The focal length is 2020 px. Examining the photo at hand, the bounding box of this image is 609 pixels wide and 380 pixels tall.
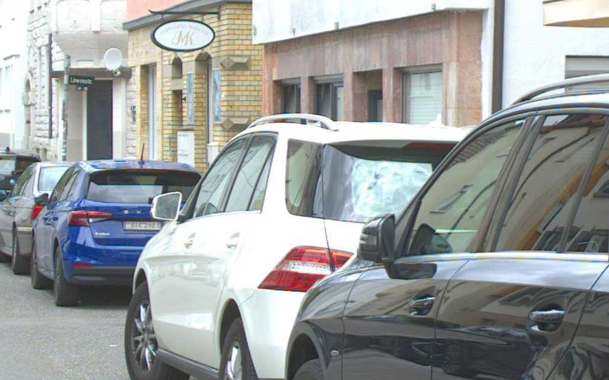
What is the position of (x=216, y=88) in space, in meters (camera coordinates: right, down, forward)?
(-1.48, -1.70, 33.94)

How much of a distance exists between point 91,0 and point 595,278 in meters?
48.6

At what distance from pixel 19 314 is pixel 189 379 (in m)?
6.31

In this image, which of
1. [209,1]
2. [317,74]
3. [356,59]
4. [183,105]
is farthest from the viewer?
[183,105]

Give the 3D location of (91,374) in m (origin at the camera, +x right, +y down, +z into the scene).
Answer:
(-1.47, 1.27, 13.97)

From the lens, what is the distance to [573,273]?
18.4ft

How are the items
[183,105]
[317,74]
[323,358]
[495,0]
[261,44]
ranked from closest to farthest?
[323,358], [495,0], [317,74], [261,44], [183,105]

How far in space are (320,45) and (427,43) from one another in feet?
15.4

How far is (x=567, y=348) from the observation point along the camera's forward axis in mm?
5258

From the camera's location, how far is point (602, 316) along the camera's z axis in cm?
511

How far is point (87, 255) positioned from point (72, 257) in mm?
635

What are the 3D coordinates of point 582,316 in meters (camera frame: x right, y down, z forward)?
(0.72, 0.33, 5.26)

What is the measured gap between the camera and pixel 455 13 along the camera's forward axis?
789 inches

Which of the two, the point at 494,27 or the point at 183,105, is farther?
the point at 183,105

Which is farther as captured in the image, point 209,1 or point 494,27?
point 209,1

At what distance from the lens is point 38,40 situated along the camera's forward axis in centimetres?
6852

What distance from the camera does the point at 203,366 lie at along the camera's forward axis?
1131 cm

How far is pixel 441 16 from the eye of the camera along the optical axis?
20.7 m

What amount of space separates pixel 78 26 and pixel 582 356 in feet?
161

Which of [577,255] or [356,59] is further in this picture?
[356,59]

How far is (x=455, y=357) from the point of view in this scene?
6180 millimetres

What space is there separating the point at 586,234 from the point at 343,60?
19.2 metres

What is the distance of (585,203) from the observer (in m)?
5.71
